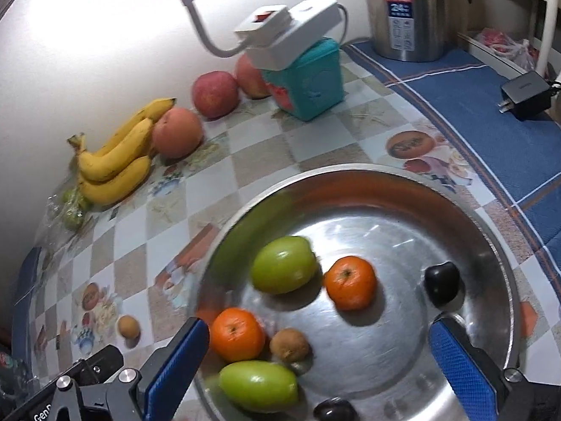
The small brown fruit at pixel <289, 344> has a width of 0.026 metres.
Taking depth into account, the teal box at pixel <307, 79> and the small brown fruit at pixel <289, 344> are 0.254 metres apart.
